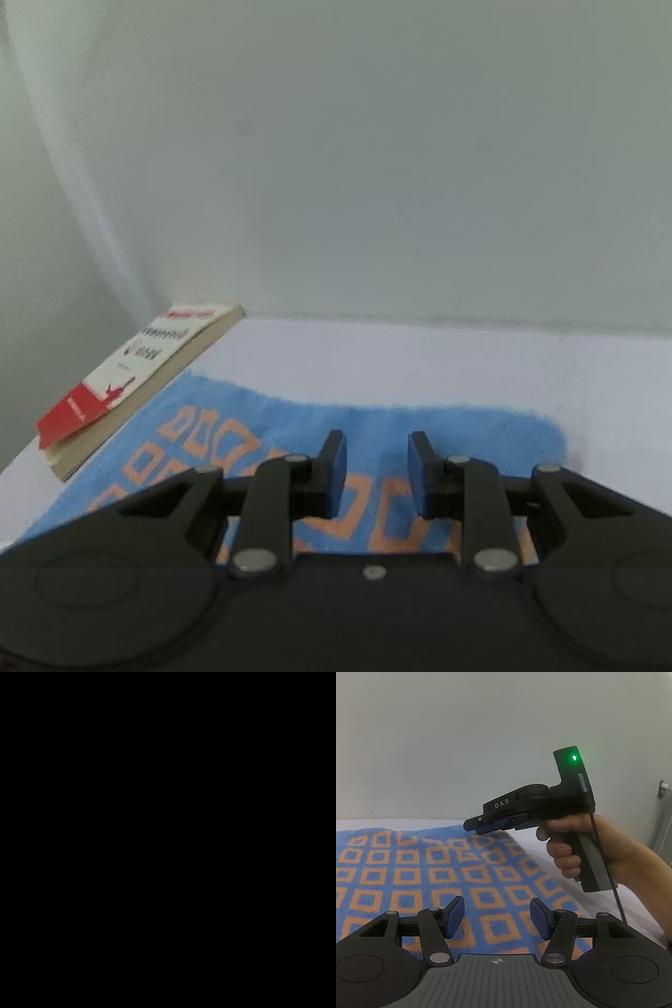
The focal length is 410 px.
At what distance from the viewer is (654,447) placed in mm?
157

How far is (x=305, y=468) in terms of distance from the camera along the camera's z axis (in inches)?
3.84

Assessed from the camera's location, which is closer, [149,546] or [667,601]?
[667,601]

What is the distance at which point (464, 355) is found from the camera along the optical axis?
11.32 inches

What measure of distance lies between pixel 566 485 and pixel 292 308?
1.196ft

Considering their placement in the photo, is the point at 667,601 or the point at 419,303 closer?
the point at 667,601

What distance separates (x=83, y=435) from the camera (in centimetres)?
35.8

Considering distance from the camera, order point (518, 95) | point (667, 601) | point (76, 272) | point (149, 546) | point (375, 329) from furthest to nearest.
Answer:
point (76, 272)
point (375, 329)
point (518, 95)
point (149, 546)
point (667, 601)

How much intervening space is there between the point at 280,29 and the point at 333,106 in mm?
79

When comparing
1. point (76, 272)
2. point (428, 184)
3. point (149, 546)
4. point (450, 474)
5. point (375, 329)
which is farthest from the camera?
point (76, 272)

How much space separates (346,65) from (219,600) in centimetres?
28.9

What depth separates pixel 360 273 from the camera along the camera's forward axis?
33.9cm

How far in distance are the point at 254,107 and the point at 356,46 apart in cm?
11.0

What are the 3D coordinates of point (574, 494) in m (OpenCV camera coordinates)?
(0.051, 0.034, 0.072)

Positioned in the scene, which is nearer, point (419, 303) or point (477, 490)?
point (477, 490)

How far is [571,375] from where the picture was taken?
229mm

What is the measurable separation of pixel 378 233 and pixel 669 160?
213mm

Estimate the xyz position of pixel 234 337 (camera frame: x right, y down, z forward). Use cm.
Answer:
(-11.3, 0.2, 44.6)

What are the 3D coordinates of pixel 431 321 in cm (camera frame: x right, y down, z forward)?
(7.7, -1.2, 32.3)

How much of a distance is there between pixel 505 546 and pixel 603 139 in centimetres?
22.2

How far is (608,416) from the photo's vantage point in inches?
7.47

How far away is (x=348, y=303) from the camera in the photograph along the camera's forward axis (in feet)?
1.202

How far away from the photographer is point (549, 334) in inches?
10.50
